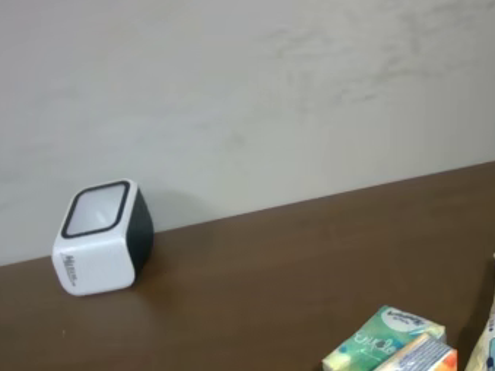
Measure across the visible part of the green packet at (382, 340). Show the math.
True size ≈ 7.9 cm
Edge pixels: (323, 370), (424, 319)
Size in the image = √((424 - 323)² + (370 - 319)²) = 113 px
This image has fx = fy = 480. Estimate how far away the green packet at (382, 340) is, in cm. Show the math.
Depth = focal length · true size / size in the image = 480 · 7.9 / 113 = 33.6 cm
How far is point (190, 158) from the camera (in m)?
0.60
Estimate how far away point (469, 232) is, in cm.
46.7
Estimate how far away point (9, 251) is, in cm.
67.1
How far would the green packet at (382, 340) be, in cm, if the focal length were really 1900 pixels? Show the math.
Depth = focal length · true size / size in the image = 1900 · 7.9 / 113 = 132.8 cm
